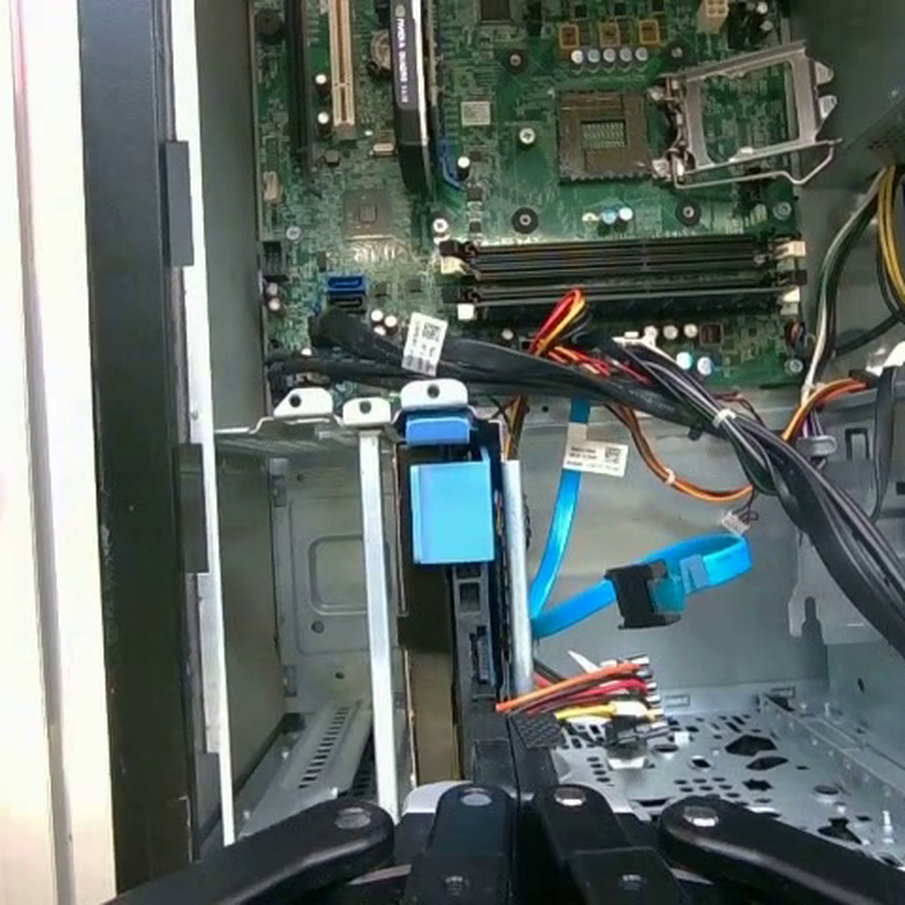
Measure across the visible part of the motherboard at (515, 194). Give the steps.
Physical span ≈ 24.1 cm
Edge pixels: (261, 194), (792, 194)
Apparent span = 792 − 261 = 531 px
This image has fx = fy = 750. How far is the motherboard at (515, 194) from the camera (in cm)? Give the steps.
Distance = focal length × physical span ÷ apparent span = 750 × 24.1 ÷ 531 = 34.0 cm
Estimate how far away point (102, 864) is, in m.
0.347
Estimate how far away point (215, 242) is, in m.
0.267
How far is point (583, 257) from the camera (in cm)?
33.3
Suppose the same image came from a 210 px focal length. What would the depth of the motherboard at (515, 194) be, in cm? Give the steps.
Distance = focal length × physical span ÷ apparent span = 210 × 24.1 ÷ 531 = 9.5 cm
